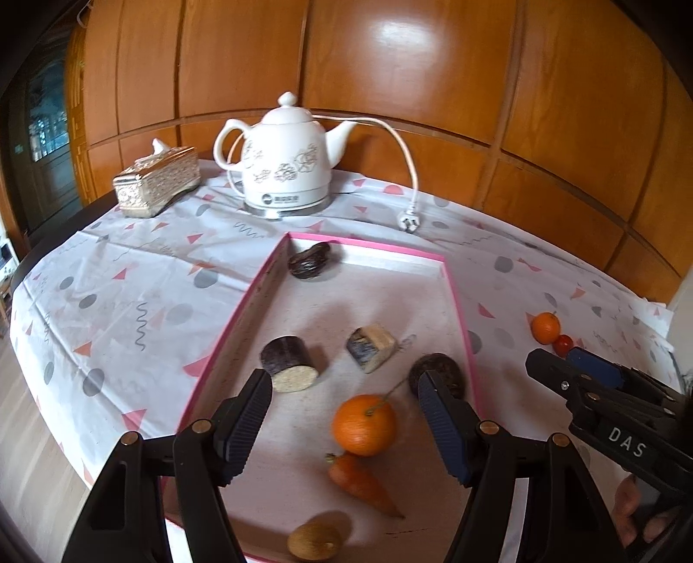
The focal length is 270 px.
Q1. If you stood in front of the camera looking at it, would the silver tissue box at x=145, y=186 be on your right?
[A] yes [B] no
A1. [A] yes

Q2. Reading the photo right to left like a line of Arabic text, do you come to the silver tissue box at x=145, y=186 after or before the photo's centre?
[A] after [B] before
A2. [A] after

